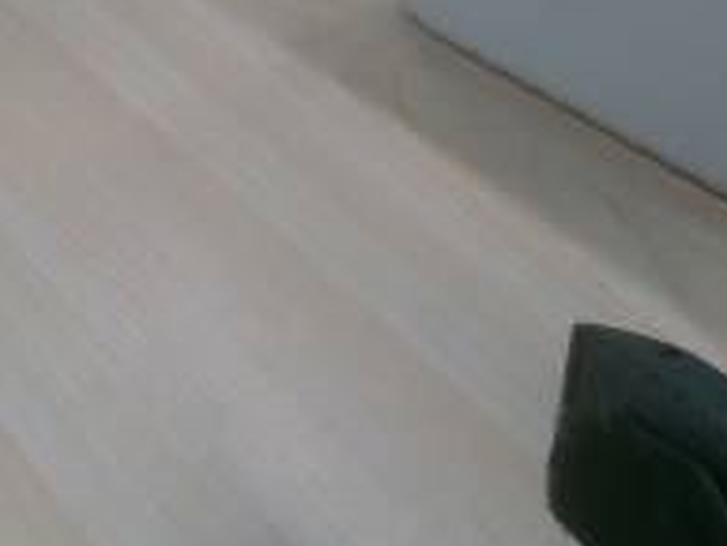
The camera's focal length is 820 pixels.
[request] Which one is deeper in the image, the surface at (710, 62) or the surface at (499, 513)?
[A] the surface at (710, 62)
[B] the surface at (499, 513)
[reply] [A]
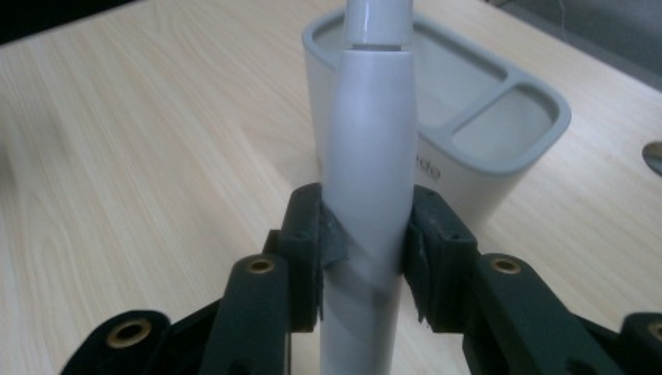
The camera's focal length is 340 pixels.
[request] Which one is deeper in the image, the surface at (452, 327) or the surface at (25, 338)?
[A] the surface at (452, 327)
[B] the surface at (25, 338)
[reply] [B]
